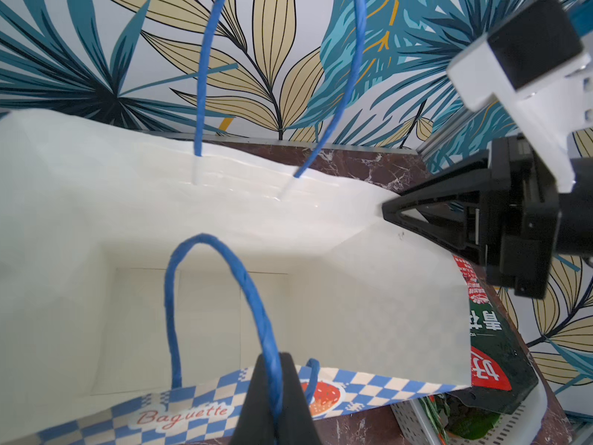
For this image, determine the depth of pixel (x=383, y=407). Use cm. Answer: 42.9 cm.
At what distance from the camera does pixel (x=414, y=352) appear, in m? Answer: 0.235 m.
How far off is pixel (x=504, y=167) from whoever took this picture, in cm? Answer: 18.0 cm.
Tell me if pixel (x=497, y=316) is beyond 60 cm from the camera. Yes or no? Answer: No.
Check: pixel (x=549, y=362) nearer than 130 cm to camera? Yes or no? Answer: Yes.
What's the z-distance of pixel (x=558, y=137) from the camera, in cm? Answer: 15.4 cm.
